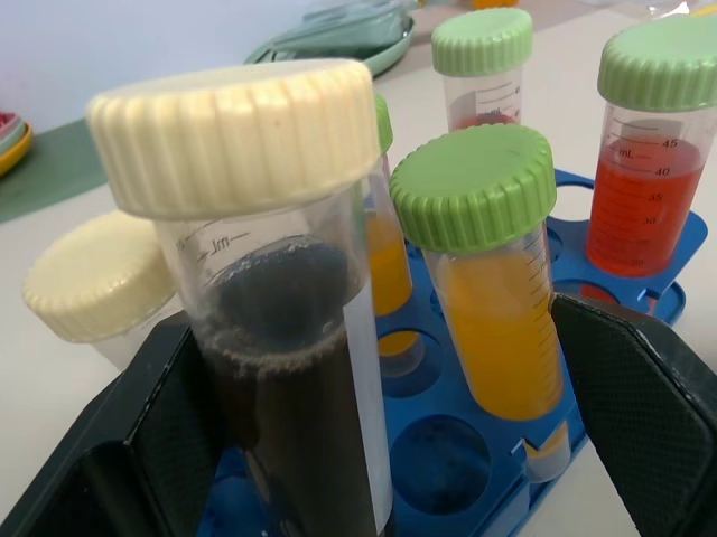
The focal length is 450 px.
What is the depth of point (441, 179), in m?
0.09
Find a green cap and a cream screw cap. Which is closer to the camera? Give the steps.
Green cap: at (472, 190), depth ≈ 8.5 cm
Cream screw cap: at (264, 137), depth ≈ 4.6 cm
Compare the depths: 4.6 < 8.5
Answer: cream screw cap
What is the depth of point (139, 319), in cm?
9.9
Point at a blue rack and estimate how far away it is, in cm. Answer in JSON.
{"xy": [441, 476], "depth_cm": 12.6}
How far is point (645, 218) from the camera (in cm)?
13.7
